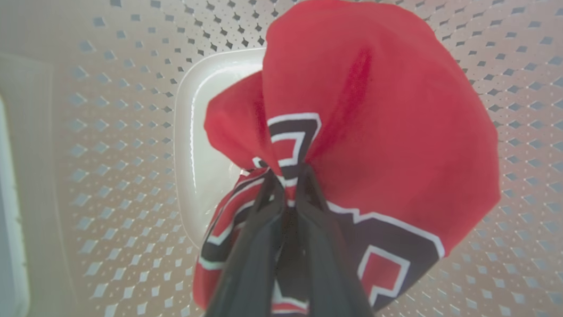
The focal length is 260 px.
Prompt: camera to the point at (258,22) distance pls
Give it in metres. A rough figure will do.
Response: 0.19 metres

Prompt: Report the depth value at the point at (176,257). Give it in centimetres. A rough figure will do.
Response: 20 centimetres

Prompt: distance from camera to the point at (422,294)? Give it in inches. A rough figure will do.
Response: 8 inches

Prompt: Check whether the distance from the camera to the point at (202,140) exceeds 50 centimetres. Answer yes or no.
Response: No

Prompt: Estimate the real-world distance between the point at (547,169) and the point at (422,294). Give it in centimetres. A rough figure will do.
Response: 13 centimetres

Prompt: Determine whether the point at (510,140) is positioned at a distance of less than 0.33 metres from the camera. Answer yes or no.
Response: Yes

